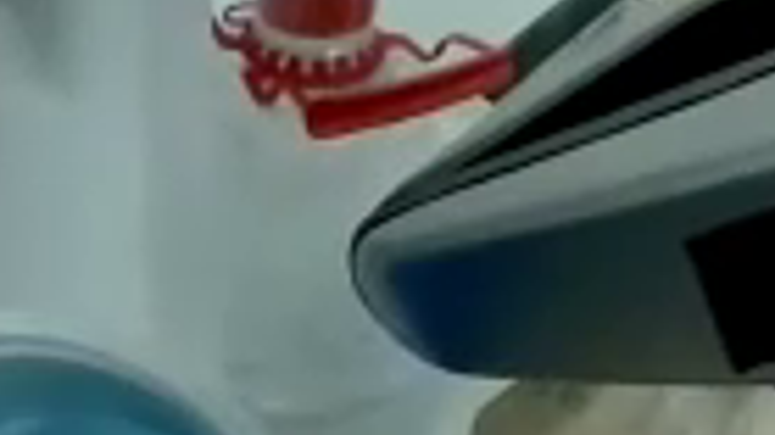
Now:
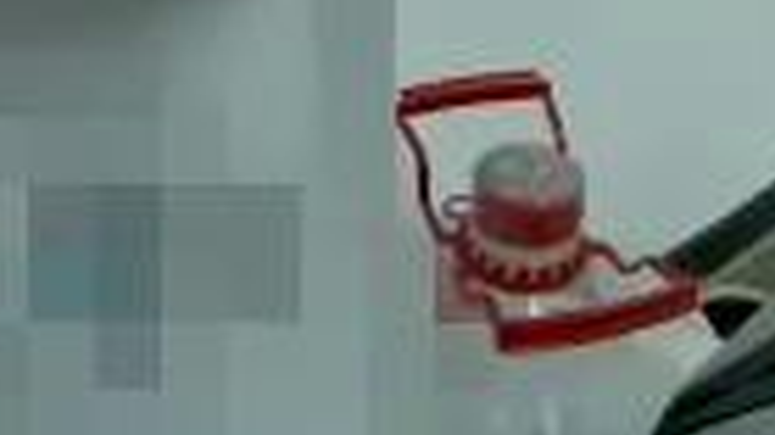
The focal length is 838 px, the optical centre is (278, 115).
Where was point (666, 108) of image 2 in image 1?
out of view
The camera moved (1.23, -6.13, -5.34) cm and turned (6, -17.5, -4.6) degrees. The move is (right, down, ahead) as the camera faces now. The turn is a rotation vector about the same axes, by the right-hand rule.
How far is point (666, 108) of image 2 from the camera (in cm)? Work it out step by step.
Match in image 1: out of view, so can't triangulate
Estimated depth ~ 78.4 cm
